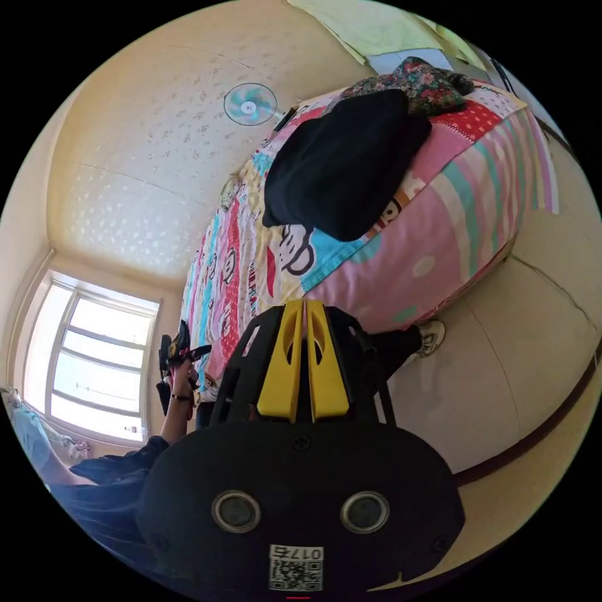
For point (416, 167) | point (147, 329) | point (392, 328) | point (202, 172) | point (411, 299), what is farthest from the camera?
point (147, 329)

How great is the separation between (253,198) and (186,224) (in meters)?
1.458

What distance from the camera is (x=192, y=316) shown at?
3.555 feet

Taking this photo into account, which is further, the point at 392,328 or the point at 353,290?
the point at 392,328

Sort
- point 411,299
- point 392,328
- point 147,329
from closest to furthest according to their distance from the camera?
point 411,299, point 392,328, point 147,329

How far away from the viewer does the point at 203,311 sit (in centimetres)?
83.6

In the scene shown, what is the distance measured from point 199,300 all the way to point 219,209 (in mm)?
981

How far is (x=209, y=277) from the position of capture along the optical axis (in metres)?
0.930

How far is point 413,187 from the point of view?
0.164 m

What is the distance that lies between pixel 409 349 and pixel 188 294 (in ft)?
5.872

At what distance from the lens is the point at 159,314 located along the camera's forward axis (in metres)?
1.883

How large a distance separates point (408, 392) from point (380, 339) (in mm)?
415

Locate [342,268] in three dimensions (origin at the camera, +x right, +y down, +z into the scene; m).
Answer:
(0.059, -0.056, 0.246)

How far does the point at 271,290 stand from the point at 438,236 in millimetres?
306

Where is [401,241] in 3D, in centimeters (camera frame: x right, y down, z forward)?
(13.4, -8.9, 20.4)

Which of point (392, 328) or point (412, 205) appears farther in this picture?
point (392, 328)

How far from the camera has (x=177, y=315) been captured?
80.23 inches

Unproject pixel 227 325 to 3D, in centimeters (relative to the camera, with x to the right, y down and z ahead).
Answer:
(-21.8, 5.4, 49.2)

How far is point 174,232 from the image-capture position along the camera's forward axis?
159.2cm

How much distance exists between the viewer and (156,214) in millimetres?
1346

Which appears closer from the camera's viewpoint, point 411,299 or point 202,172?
point 411,299

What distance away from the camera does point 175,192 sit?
1260mm

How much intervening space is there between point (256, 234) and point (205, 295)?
0.554m
